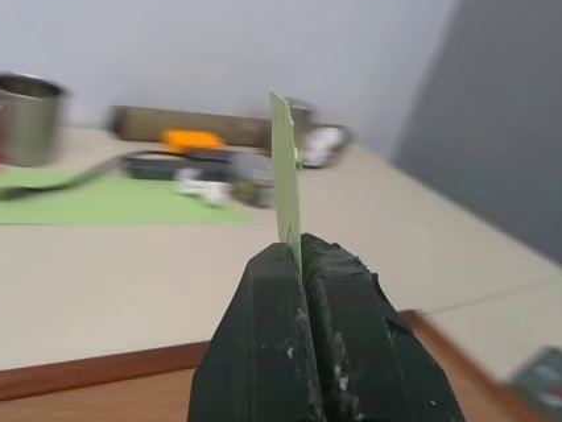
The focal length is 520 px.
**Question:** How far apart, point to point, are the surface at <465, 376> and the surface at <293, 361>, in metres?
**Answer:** about 0.34 metres

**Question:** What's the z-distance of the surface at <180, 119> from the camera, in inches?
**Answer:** about 26 inches

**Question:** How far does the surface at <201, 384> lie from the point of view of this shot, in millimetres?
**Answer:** about 63 millimetres

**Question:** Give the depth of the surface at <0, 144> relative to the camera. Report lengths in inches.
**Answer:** about 19 inches

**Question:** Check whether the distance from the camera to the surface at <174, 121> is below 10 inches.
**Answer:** nope

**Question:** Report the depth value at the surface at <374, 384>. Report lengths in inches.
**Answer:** about 2 inches

